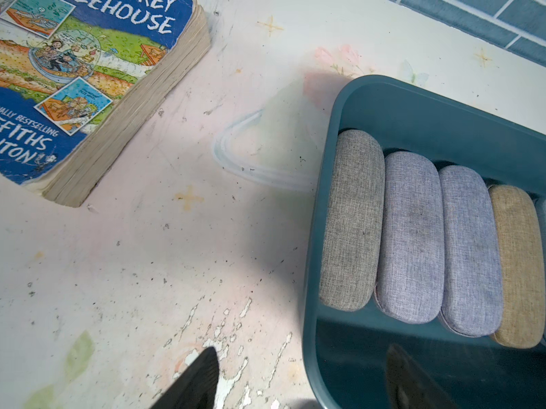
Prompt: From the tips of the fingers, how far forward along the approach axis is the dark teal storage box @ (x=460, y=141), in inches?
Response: Estimated 7.2in.

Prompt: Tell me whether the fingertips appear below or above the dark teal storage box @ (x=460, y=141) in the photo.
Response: The fingertips appear below the dark teal storage box @ (x=460, y=141) in the photo.

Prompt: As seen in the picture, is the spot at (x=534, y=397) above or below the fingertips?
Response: The spot at (x=534, y=397) appears below the fingertips in the picture.

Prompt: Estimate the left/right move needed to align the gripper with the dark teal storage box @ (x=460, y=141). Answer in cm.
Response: 16.4cm right, approximately.

